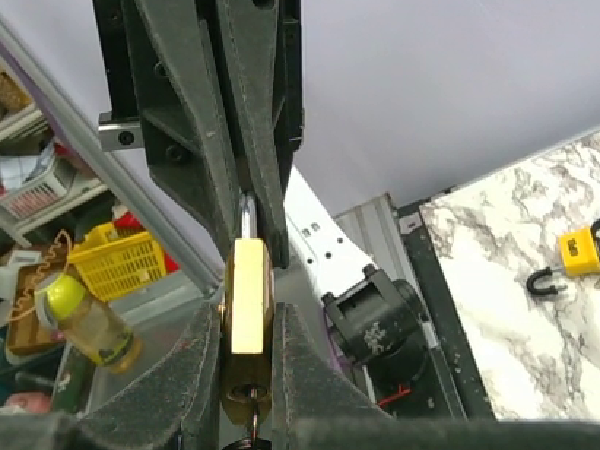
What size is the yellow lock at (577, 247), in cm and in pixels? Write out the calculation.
Real size ≈ 4.5 cm
Edges: (573, 233), (585, 273)
Apparent size = √((585 − 573)² + (273 − 233)²) = 42 px
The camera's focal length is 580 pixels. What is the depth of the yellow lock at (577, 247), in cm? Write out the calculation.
Depth = focal length × real size / apparent size = 580 × 4.5 / 42 = 62.1 cm
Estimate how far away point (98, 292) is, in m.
2.02
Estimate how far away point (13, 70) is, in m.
0.64
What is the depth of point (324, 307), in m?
0.53
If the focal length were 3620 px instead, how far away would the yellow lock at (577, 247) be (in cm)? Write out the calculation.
Depth = focal length × real size / apparent size = 3620 × 4.5 / 42 = 387.9 cm
